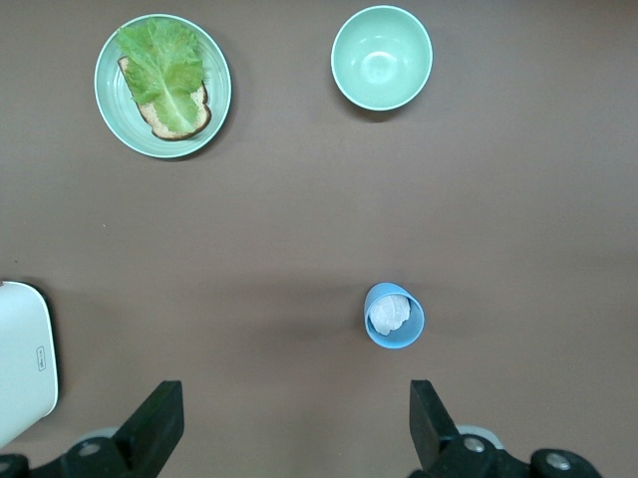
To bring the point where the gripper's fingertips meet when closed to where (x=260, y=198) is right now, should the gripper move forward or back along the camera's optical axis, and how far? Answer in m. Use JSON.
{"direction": "forward", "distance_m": 0.435}

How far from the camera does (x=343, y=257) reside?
0.608 m

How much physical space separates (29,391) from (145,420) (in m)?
0.623

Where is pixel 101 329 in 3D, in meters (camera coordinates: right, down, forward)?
(-0.367, 0.143, 0.636)

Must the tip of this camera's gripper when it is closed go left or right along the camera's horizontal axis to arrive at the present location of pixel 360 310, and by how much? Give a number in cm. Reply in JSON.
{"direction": "right", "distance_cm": 7.1}

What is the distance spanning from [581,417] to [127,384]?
76.2 centimetres

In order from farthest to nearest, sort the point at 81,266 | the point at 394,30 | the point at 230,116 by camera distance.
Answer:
the point at 81,266
the point at 230,116
the point at 394,30

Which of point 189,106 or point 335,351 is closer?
point 189,106

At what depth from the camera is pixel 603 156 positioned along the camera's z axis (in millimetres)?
576

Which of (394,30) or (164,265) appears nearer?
(394,30)

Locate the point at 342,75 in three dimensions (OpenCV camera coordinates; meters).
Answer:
(0.029, -0.238, 0.545)

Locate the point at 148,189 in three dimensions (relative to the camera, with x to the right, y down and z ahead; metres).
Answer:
(-0.272, -0.084, 0.602)

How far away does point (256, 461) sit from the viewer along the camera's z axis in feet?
2.172

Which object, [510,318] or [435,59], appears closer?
[435,59]

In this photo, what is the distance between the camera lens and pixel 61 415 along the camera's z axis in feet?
2.167

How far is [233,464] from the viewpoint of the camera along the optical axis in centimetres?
66.4

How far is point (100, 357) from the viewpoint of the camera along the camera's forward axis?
0.643 metres

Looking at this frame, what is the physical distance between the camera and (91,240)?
615mm

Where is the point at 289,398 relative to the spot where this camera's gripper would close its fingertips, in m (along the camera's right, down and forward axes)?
(-0.044, 0.198, 0.480)

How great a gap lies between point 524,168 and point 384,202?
218mm

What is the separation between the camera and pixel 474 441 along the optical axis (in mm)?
104

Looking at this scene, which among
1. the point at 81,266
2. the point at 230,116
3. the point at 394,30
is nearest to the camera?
the point at 394,30

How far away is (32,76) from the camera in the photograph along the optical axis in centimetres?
58.2

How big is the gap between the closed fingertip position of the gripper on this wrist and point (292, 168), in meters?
0.463

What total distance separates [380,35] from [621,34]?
1.139ft

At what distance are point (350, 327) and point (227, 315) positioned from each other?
20.0cm

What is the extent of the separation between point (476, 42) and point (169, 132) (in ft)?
1.528
